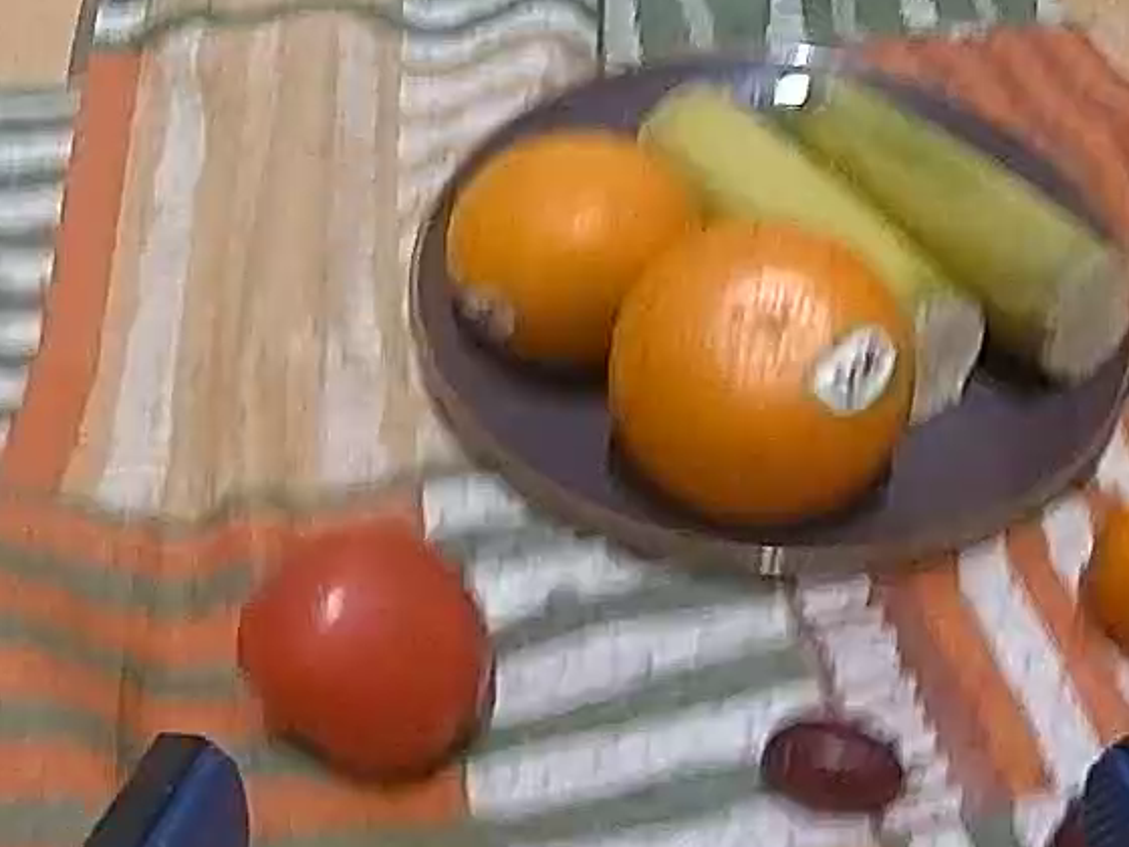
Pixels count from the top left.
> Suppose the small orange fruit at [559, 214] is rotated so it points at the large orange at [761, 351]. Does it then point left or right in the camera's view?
right
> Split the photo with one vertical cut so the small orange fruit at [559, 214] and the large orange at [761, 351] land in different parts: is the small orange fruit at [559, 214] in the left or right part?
left
